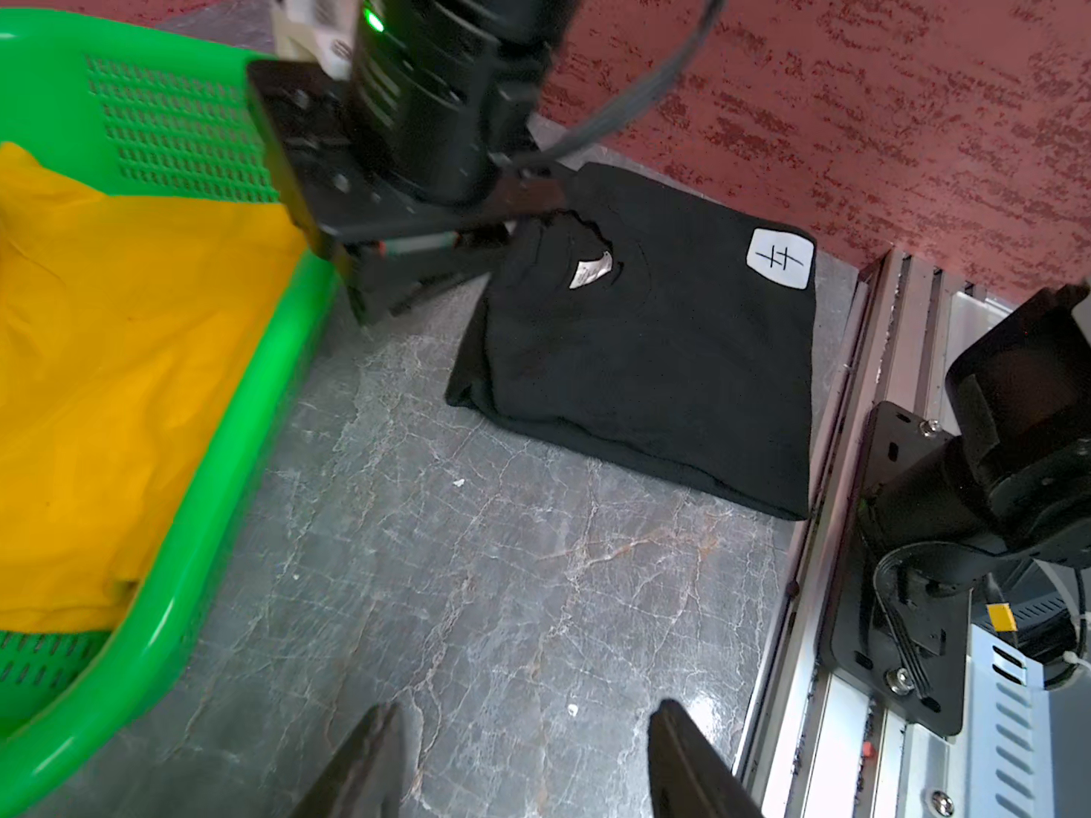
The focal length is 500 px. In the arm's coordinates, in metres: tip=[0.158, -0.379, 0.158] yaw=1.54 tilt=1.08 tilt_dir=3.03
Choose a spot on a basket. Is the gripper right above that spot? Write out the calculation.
Basket: at (271, 387)
Spot straight below the gripper: (473, 772)
Error right in the image ≈ -0.092 m
Error up in the image ≈ 0.115 m
Image right, in the arm's axes = (cos(yaw), sin(yaw)) = (cos(1.54), sin(1.54)) = (0.031, 1.000)
Image up, in the arm's axes = (-sin(yaw), cos(yaw)) = (-1.000, 0.031)
Move = error right * image right + error up * image up = -0.092 * (0.031, 1.000) + 0.115 * (-1.000, 0.031) = (-0.118, -0.088) m
Target = tip + move = (0.158, -0.379) + (-0.118, -0.088) = (0.040, -0.467) m
Distance to move = sqrt((-0.118)^2 + (-0.088)^2) = 0.147 m
Lined up (within 0.02 m)? 0.147 >= 0.02, so no
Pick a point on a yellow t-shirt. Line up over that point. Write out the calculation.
Yellow t-shirt: at (10, 431)
Spot straight below the gripper: (473, 772)
Error right in the image ≈ -0.238 m
Error up in the image ≈ 0.133 m
Image right, in the arm's axes = (cos(yaw), sin(yaw)) = (cos(1.54), sin(1.54)) = (0.031, 1.000)
Image up, in the arm's axes = (-sin(yaw), cos(yaw)) = (-1.000, 0.031)
Move = error right * image right + error up * image up = -0.238 * (0.031, 1.000) + 0.133 * (-1.000, 0.031) = (-0.140, -0.234) m
Target = tip + move = (0.158, -0.379) + (-0.140, -0.234) = (0.018, -0.613) m
Distance to move = sqrt((-0.140)^2 + (-0.234)^2) = 0.273 m
Already lined up (within 0.02 m)? 0.273 >= 0.02, so no
